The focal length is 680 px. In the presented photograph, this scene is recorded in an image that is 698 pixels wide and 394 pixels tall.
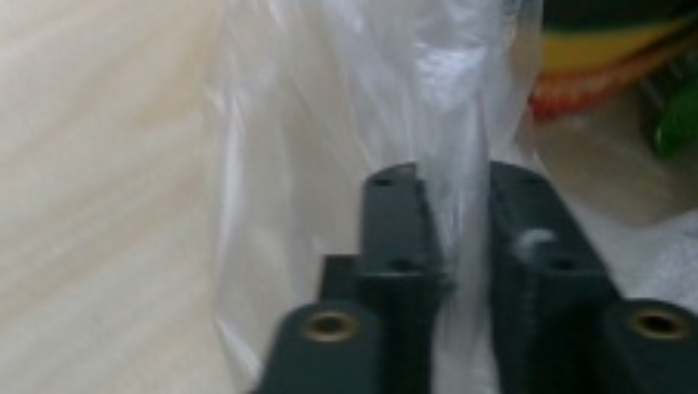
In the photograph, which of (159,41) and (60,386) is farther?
(159,41)

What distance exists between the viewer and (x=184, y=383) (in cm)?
15.5

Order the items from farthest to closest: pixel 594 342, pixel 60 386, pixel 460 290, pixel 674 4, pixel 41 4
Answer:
pixel 41 4, pixel 60 386, pixel 674 4, pixel 460 290, pixel 594 342

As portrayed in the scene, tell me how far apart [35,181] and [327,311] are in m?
0.132

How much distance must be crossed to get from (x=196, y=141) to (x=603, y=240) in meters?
0.117

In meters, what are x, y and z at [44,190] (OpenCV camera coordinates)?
(-0.077, -0.002, 0.178)

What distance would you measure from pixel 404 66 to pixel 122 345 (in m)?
0.092

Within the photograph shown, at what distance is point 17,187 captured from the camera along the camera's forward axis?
17.8 cm

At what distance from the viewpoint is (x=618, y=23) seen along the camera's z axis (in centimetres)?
13.6

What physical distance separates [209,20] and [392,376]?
16.4 centimetres

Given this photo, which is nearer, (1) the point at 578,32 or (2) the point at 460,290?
(2) the point at 460,290

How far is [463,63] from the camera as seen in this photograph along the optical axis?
0.111m

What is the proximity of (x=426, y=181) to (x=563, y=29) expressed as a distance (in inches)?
2.28

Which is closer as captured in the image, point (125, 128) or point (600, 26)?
point (600, 26)

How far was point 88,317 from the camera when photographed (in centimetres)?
16.2

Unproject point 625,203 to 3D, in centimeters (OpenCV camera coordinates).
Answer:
(8.2, 0.2, 19.4)

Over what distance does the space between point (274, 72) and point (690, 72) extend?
12.1 centimetres

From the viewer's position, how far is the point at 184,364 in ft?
0.517

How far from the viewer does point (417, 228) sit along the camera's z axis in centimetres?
8.9

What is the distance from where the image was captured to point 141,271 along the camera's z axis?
0.554 ft

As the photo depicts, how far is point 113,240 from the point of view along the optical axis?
17.3cm

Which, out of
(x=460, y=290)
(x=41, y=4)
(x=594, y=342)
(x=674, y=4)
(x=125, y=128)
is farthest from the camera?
(x=41, y=4)

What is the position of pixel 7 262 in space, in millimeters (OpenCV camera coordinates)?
(-81, 15, 167)
